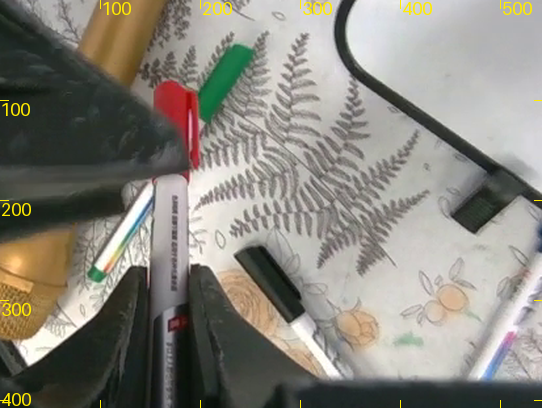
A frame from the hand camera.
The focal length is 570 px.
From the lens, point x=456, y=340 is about 272 mm away.
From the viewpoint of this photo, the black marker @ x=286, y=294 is 272 mm away.
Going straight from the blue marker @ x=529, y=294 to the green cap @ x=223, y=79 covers 166 mm.
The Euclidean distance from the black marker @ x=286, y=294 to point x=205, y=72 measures 119 mm.
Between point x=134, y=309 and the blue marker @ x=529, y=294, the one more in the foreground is point x=134, y=309.
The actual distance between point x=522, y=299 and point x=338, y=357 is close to 82 mm.
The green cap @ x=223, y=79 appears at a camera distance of 283 mm.
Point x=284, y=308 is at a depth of 271 mm.
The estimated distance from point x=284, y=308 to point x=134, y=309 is 171 mm.
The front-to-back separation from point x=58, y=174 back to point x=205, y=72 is 172 mm.
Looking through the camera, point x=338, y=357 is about 271 mm away.
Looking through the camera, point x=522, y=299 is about 261 mm away.
